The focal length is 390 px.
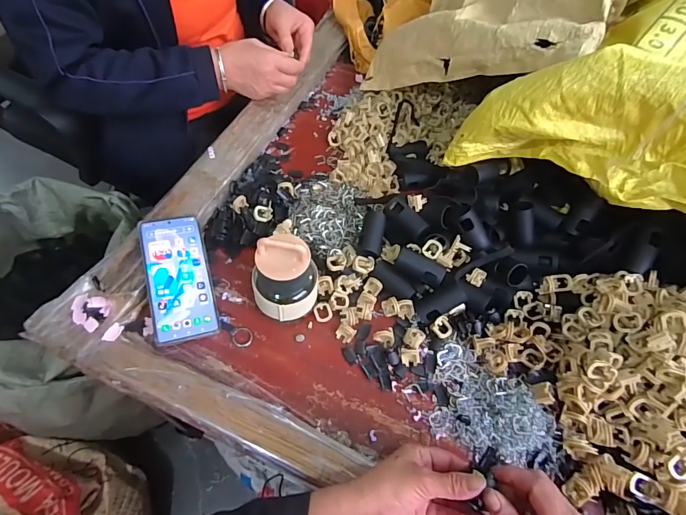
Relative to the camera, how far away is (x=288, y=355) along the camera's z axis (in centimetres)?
47.3

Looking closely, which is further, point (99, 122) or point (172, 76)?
point (99, 122)

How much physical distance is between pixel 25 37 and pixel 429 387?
672mm

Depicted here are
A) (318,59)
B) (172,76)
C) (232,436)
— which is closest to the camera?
(232,436)

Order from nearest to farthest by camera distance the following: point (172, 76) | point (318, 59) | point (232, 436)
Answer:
1. point (232, 436)
2. point (172, 76)
3. point (318, 59)

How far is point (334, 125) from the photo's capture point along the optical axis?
698 mm

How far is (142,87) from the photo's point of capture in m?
0.553

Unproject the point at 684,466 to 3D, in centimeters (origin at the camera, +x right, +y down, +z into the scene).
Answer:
(32.8, 20.1, 39.5)

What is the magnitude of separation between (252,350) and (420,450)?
8.71 inches

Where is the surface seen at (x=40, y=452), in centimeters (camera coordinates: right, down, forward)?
(-58.8, 37.7, 72.8)

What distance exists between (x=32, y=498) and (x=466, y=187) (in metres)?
0.871

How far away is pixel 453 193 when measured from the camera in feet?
1.843

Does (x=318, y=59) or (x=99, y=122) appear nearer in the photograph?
(x=99, y=122)

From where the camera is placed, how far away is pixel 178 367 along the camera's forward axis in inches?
17.38

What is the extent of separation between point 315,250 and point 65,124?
47.1 cm

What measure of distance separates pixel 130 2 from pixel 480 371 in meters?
0.674

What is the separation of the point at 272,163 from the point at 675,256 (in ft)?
1.819

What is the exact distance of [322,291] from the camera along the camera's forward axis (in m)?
0.514

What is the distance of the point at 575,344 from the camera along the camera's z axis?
1.525ft

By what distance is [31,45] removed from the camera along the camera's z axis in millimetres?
489

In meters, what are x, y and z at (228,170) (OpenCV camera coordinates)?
(-0.175, -0.132, 0.583)

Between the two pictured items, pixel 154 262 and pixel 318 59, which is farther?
pixel 318 59

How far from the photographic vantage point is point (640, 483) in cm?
40.6
